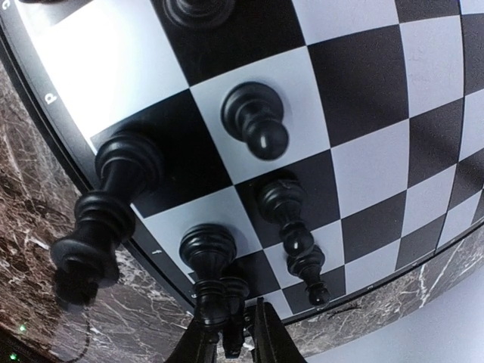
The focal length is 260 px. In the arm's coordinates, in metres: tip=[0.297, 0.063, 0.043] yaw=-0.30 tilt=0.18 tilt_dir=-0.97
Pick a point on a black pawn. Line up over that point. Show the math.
Black pawn: pixel (261, 101)
Where the gripper would land: (235, 313)
Gap right in the picture ≈ 0.007 m
Gap up in the picture ≈ 0.080 m
Picture right, in the arm's axes = (cos(yaw), sin(yaw)) = (cos(-0.30), sin(-0.30)) = (0.955, -0.296)
Picture up, in the arm's axes = (-sin(yaw), cos(yaw)) = (0.296, 0.955)
Move = gap right × picture right + gap up × picture up = 0.007 × (0.955, -0.296) + 0.080 × (0.296, 0.955) = (0.030, 0.074) m
Target = tip + move = (0.297, 0.063) + (0.030, 0.074) = (0.327, 0.137) m
Distance to move = √(0.030² + 0.074²) = 0.080 m
Lined up before moving (within 0.02 m)? 0.080 ≥ 0.02, so no
